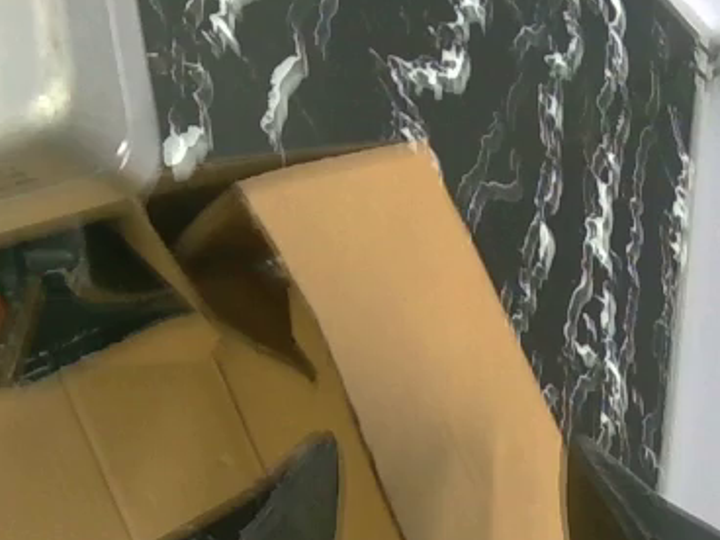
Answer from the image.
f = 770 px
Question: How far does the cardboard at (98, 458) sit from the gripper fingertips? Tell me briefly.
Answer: 20.1 cm.

